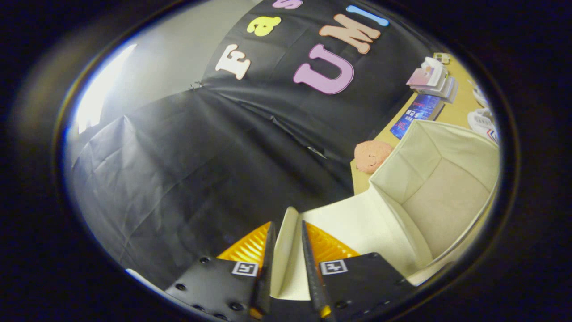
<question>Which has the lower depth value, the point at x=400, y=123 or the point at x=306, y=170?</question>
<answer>The point at x=400, y=123.</answer>
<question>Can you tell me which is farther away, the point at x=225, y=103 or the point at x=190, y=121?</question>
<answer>The point at x=225, y=103.</answer>
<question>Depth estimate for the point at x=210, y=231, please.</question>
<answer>Approx. 41.3 cm.</answer>
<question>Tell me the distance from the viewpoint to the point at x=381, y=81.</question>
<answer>Approx. 54.3 cm.</answer>
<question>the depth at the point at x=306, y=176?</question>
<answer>Approx. 72.2 cm.</answer>
